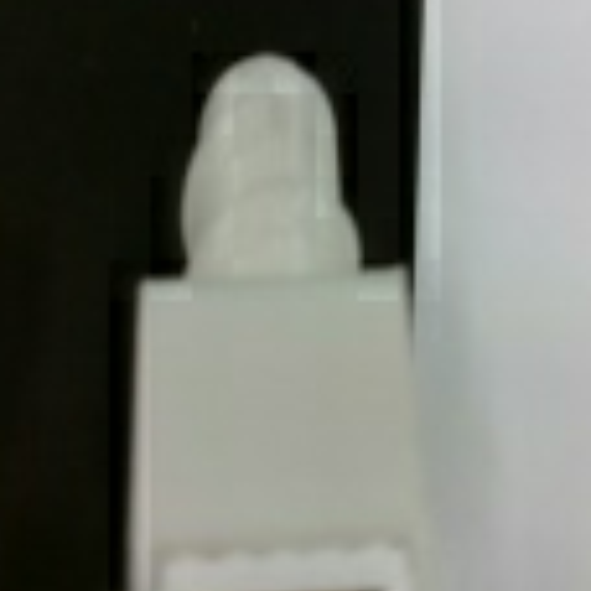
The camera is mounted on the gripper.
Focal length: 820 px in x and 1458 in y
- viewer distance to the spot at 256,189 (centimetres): 10.1
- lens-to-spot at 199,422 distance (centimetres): 8.0
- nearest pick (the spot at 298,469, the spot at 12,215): spot at 298,469
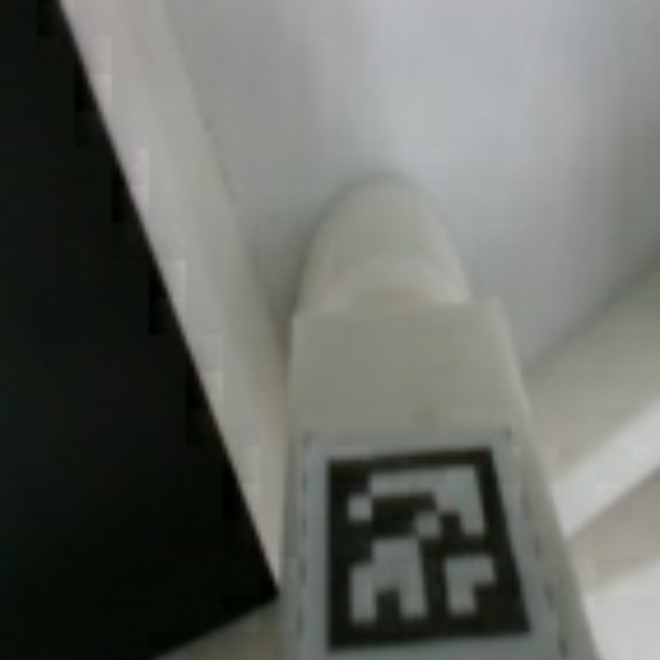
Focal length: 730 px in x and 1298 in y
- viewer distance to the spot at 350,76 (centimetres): 13.7
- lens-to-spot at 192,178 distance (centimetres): 12.4
